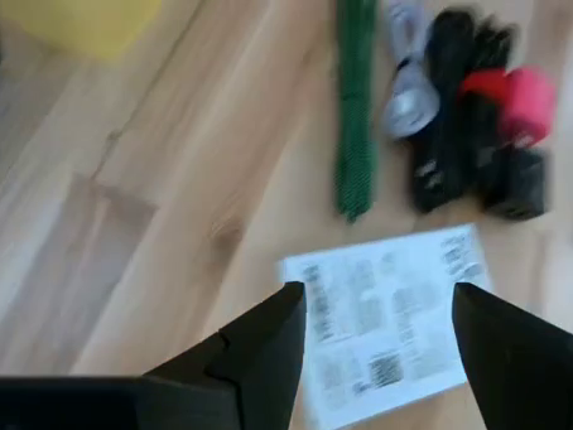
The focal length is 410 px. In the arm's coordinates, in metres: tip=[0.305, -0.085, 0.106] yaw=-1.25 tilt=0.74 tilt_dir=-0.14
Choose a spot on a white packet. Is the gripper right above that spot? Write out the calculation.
White packet: pixel (386, 322)
Going straight down, the gripper lands at: (284, 328)
Error right in the image: about 0.049 m
Error up in the image: about 0.003 m
Image right, in the arm's axes = (cos(yaw), sin(yaw)) = (cos(-1.25), sin(-1.25)) = (0.315, -0.949)
Image up, in the arm's axes = (-sin(yaw), cos(yaw)) = (0.949, 0.315)
Move = error right * image right + error up * image up = 0.049 * (0.315, -0.949) + 0.003 * (0.949, 0.315) = (0.018, -0.046) m
Target = tip + move = (0.305, -0.085) + (0.018, -0.046) = (0.323, -0.131) m
Length of the move = sqrt(0.018^2 + (-0.046)^2) = 0.049 m
Lined up (within 0.02 m)? 0.049 >= 0.02, so no
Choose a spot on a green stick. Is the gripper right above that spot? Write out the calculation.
Green stick: pixel (355, 107)
Going straight down, the gripper lands at: (284, 328)
Error right in the image: about 0.031 m
Error up in the image: about 0.122 m
Image right, in the arm's axes = (cos(yaw), sin(yaw)) = (cos(-1.25), sin(-1.25)) = (0.315, -0.949)
Image up, in the arm's axes = (-sin(yaw), cos(yaw)) = (0.949, 0.315)
Move = error right * image right + error up * image up = 0.031 * (0.315, -0.949) + 0.122 * (0.949, 0.315) = (0.126, 0.009) m
Target = tip + move = (0.305, -0.085) + (0.126, 0.009) = (0.431, -0.076) m
Length of the move = sqrt(0.126^2 + 0.009^2) = 0.126 m
Lined up (within 0.02 m)? 0.126 >= 0.02, so no
